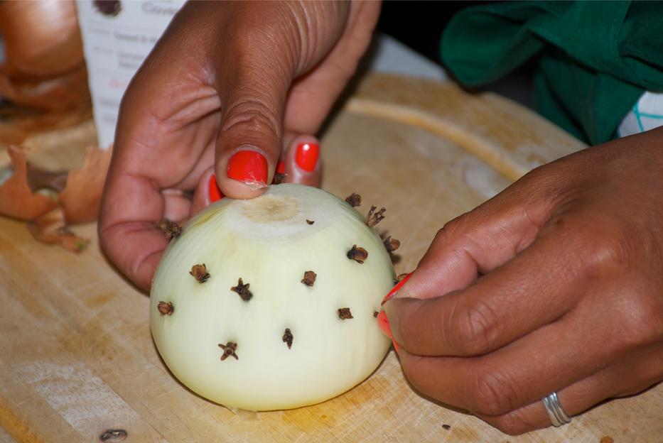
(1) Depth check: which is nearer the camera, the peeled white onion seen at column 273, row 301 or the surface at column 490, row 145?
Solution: the peeled white onion seen at column 273, row 301
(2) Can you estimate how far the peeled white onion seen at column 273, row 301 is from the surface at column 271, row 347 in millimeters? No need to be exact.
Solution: approx. 15 mm
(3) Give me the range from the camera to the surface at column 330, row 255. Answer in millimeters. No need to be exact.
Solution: approx. 385 mm
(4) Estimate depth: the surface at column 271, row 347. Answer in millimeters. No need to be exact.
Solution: approx. 375 mm
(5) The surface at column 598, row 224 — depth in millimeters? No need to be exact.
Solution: approx. 357 mm
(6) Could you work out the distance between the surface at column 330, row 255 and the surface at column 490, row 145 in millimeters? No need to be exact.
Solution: approx. 177 mm
